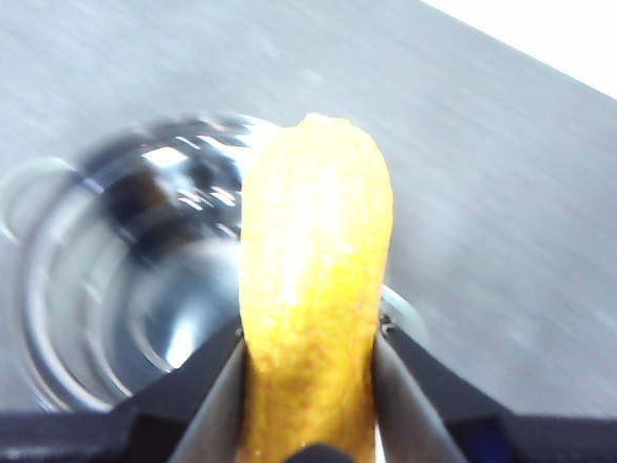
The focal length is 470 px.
The distance from the yellow-orange corn at (313, 267) to the spot at (482, 374) is 37 cm.
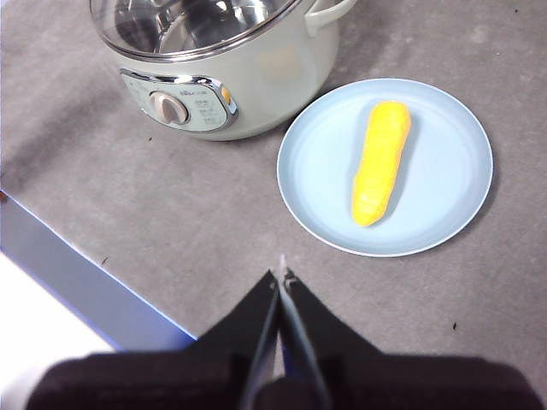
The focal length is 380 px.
The distance from the steamer at (214, 64) to the plate at (453, 163) is 24 cm.
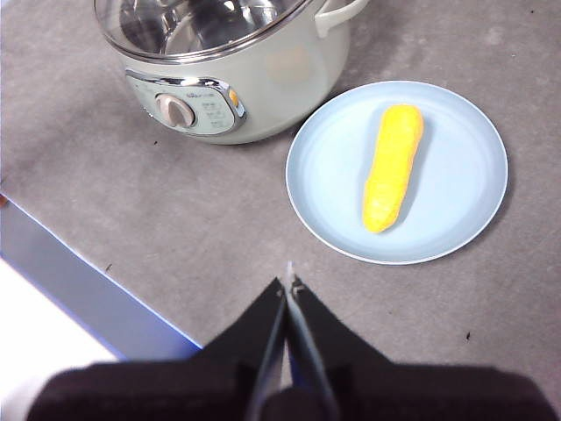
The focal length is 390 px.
The distance from the corn at (392, 167) to the steamer at (264, 78) is 14 cm.
